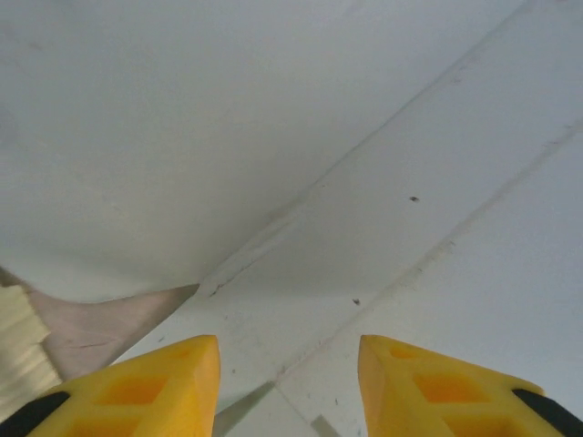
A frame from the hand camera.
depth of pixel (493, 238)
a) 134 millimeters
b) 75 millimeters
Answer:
a
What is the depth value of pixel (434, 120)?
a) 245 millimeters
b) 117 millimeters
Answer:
b
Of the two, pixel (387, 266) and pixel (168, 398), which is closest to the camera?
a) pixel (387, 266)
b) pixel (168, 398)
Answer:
b
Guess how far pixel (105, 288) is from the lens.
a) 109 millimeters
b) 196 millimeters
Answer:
a
